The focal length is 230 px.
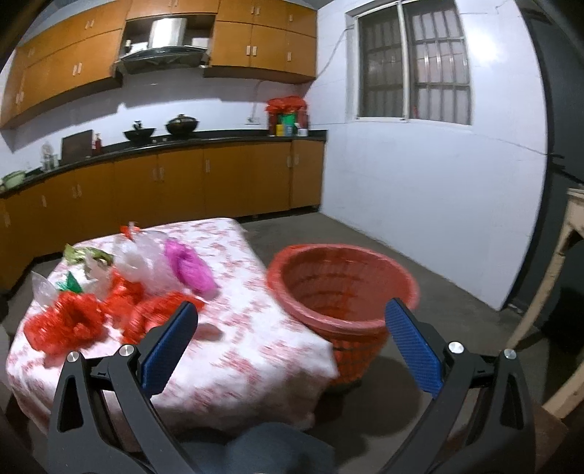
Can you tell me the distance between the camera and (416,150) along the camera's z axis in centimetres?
127.8

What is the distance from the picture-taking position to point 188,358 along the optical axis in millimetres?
226

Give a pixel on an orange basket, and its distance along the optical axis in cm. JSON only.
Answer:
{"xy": [339, 288], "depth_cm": 55.2}

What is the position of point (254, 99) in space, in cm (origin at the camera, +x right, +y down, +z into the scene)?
(-39.8, -150.4, 211.5)

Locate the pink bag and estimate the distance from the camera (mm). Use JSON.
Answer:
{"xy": [188, 268], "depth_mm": 338}

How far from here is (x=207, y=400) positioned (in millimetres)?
188

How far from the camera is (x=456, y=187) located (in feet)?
3.519

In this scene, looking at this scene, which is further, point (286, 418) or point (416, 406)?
point (416, 406)

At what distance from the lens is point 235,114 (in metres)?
2.091

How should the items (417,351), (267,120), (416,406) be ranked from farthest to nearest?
1. (267,120)
2. (416,406)
3. (417,351)

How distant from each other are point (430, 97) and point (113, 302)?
6.585 feet

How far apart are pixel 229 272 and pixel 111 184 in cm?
164.3

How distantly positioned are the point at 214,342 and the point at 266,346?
68 mm

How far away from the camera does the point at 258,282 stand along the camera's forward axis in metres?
0.388

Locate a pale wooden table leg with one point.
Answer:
(555,263)

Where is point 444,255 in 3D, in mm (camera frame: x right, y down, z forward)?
(1004, 121, 1229)

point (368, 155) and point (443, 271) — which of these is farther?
point (368, 155)

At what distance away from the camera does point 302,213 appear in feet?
7.708

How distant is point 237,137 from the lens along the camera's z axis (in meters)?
1.711

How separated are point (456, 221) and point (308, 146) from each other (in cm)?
147.2

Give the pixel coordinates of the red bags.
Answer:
(69, 321)
